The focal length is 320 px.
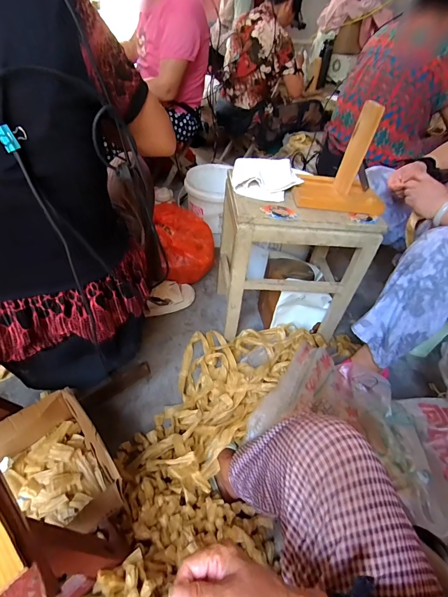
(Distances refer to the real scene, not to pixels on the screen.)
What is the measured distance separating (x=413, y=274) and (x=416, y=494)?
415 mm

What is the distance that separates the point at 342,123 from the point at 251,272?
72.0cm

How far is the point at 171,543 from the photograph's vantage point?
538 mm

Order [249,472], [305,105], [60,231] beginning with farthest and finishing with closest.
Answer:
1. [305,105]
2. [249,472]
3. [60,231]

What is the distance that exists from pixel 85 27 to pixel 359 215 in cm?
62.9

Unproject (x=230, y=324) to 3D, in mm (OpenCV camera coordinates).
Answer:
(20, 76, 936)

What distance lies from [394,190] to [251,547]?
876 mm

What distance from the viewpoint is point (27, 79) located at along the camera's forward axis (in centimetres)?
36.1

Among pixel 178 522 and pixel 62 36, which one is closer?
pixel 62 36

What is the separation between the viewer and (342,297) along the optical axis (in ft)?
3.000

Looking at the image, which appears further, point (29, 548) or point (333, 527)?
point (333, 527)

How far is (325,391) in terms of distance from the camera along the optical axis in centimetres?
73.9

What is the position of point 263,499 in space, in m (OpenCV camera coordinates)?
(0.061, 0.311, 0.498)

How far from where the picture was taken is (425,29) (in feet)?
3.314

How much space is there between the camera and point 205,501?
0.626 metres

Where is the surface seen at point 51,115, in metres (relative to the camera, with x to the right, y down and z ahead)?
(-0.211, -0.224, 0.394)

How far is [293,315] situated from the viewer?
3.364ft

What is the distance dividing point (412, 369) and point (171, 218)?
93.8cm

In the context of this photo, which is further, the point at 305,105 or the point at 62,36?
the point at 305,105

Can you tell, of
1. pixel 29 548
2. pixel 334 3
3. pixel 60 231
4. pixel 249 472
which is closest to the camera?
pixel 29 548

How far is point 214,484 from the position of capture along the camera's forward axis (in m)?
0.707

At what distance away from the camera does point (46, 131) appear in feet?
1.290

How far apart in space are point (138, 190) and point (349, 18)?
1996 millimetres
